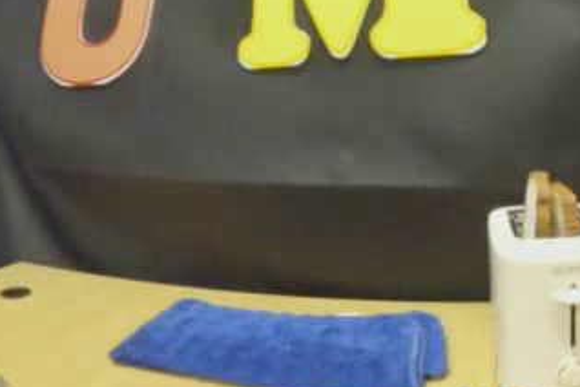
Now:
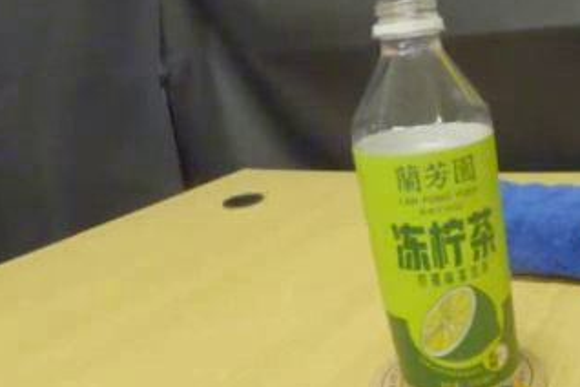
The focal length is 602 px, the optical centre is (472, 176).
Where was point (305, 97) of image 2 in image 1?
[69, 207]
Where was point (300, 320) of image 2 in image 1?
out of view
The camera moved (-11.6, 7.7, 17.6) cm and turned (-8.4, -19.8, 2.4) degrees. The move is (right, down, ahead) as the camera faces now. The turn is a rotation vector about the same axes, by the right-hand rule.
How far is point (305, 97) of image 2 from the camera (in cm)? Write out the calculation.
In image 1: (69, 207)
Lens distortion: too large to triangulate
Depth by eye ≈ 86.0 cm
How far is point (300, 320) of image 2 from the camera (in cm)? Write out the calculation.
In image 1: out of view, so can't triangulate
Depth by eye ≈ 38.5 cm
